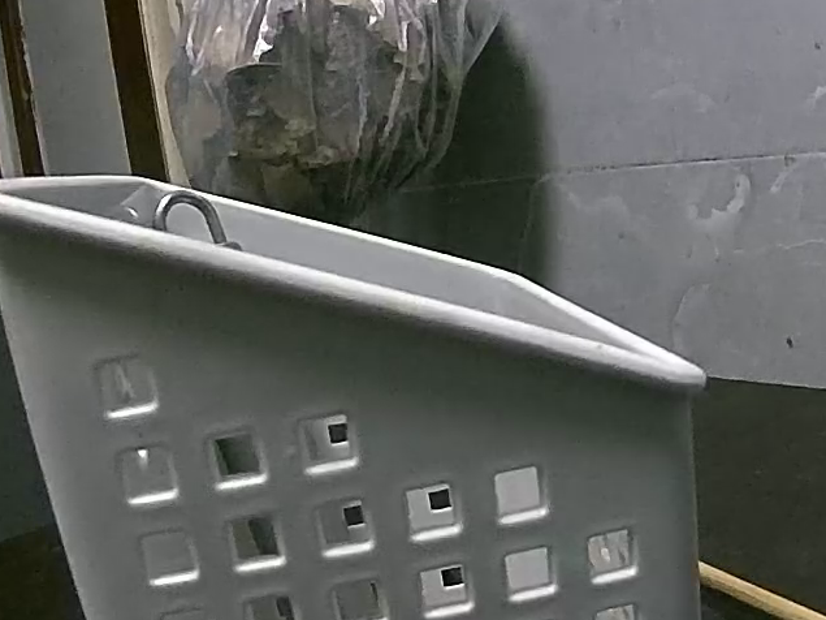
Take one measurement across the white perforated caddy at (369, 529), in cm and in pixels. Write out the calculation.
Real size: about 7.4 cm
Opposite edges: (64, 535), (693, 523)
Size in pixels = sqrt((693 - 64)^2 + (535 - 523)^2) = 629 px
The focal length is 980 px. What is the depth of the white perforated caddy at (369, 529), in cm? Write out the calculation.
Distance = focal length * real size / size in pixels = 980 * 7.4 / 629 = 11.5 cm
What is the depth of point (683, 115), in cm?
59.5
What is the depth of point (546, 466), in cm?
11.0
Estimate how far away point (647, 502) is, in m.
0.113
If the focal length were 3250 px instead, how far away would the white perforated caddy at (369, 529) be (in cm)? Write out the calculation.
Distance = focal length * real size / size in pixels = 3250 * 7.4 / 629 = 38.2 cm
